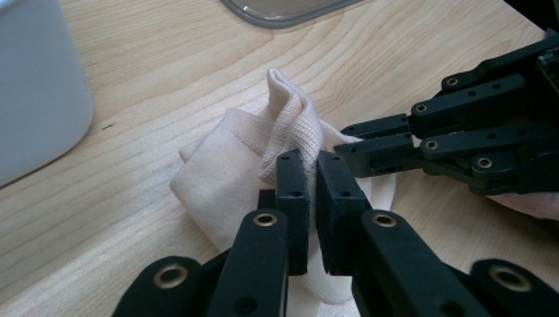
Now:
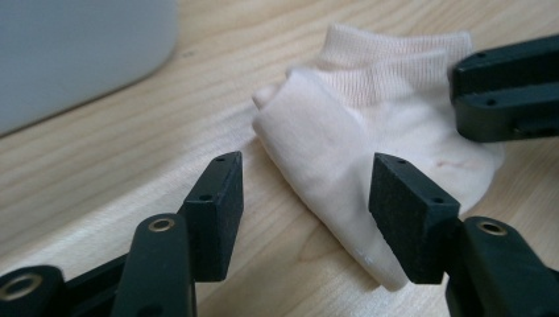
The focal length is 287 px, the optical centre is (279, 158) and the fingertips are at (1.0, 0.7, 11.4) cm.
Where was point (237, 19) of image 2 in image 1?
[158, 85]
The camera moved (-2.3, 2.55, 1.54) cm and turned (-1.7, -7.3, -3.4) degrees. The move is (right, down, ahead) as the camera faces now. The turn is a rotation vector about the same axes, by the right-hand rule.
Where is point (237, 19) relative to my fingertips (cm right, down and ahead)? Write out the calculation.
In image 1: (158, 85)
Lens distortion: small
Without the rotation = (158, 85) rotated by (1.7, 7.3, 3.4) degrees = (203, 73)
Parallax in y = 73 - 19 = 54 px
Pixels from centre = 73 - 158 = -85 px
Depth = (focal length * move down - pixels from centre * move ahead) / parallax = (287 * 2.55 - (-85) * 1.54) / 54 = (731.85 - (-130.9)) / 54 = 862.75 / 54 = 16.0 cm
Right of the camera = (x - centre x) * depth / focal length = (237 - 279) * 16.0 / 287 = -2.3 cm
Down from the camera = (y - centre y) * depth / focal length = (19 - 158) * 16.0 / 287 = -7.7 cm
Offset = (right, down, depth) - fingertips = (-2.3, -7.7, 16.0) - (1.0, 0.7, 11.4) = (-3.3, -8.4, 4.6) cm
Would closing now pinch that exact spot? no
